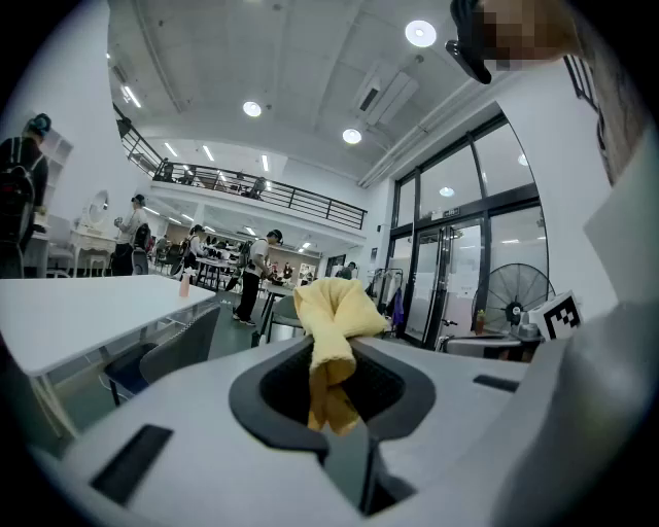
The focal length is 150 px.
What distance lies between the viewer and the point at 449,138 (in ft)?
8.234

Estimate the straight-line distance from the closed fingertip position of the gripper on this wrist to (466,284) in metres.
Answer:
3.106

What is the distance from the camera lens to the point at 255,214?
4439mm

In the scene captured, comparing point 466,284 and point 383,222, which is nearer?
point 466,284

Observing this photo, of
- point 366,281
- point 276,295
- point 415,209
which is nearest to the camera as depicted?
point 276,295

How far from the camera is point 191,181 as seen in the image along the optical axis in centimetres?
402.0

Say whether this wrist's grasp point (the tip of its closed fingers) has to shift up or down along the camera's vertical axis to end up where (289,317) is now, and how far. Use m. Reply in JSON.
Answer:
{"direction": "down", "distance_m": 0.589}

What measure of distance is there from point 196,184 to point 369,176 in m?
6.171

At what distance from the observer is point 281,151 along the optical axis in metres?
4.799

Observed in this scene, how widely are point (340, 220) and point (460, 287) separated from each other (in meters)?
4.189

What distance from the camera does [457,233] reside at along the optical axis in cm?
244.4

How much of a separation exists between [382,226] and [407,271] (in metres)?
1.552

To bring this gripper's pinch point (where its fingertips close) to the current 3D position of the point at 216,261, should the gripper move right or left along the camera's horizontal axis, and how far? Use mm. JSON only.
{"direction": "left", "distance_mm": 2943}

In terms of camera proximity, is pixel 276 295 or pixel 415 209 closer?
pixel 276 295

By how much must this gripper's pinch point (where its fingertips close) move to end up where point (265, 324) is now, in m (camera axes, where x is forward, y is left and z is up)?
(1.716, 0.810, -0.766)

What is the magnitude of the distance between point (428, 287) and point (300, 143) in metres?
6.004

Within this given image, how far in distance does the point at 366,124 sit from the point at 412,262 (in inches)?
167.71

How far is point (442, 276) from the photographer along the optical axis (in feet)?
8.594

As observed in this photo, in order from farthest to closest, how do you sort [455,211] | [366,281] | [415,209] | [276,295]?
[366,281], [415,209], [455,211], [276,295]

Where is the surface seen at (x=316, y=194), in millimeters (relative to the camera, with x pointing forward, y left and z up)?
(5126, 394, 2313)

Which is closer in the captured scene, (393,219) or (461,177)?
(461,177)

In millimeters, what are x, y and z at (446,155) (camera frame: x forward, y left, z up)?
(2809, -2875, 2554)

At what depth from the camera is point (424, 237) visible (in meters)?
3.214

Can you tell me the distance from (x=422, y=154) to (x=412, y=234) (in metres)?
2.170

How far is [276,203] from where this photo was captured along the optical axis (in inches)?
195.74

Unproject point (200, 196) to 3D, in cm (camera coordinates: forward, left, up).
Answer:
(387.4, 401.5, 203.8)

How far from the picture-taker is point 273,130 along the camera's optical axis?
14.458 feet
